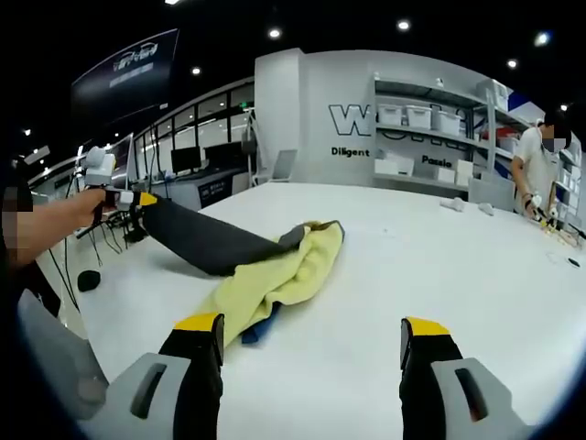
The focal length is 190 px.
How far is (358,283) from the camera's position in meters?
0.312

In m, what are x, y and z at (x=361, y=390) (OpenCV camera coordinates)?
(0.060, 0.168, 0.144)

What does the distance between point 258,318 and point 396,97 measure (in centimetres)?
284.1

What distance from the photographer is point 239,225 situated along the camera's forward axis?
1.857ft

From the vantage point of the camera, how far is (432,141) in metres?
2.015

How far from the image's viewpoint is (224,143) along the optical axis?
137.09 inches

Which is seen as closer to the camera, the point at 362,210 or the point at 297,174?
the point at 362,210

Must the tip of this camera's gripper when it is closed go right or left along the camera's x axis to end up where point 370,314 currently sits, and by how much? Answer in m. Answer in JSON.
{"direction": "right", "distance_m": 0.083}

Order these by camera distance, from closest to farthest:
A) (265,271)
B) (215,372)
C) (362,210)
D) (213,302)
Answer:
(215,372) < (213,302) < (265,271) < (362,210)

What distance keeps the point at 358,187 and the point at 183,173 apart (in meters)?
2.680

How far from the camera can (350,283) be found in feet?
1.031

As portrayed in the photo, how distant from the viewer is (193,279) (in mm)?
323

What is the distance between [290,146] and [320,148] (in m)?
0.440

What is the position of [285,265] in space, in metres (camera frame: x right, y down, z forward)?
(-0.032, 0.060, 0.320)

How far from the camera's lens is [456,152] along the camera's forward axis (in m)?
1.929

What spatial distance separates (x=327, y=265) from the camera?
326 mm

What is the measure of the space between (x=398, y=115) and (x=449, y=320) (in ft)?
6.959

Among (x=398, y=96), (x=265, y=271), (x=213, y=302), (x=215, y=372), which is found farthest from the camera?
(x=398, y=96)

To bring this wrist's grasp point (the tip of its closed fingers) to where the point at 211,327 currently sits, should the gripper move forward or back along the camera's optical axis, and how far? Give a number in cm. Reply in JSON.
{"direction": "back", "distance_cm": 4.6}

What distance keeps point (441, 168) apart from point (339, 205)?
1870 millimetres

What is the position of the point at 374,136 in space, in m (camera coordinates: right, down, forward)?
(0.733, -0.967, 1.745)

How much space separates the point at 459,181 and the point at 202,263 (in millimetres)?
2459

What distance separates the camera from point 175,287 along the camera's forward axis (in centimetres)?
29.6

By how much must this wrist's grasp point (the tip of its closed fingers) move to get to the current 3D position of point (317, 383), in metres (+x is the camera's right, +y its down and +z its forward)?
(0.003, 0.108, 0.030)

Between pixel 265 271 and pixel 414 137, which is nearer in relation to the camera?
pixel 265 271

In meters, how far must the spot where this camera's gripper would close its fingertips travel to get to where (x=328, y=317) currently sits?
0.140

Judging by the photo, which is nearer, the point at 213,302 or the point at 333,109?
the point at 213,302
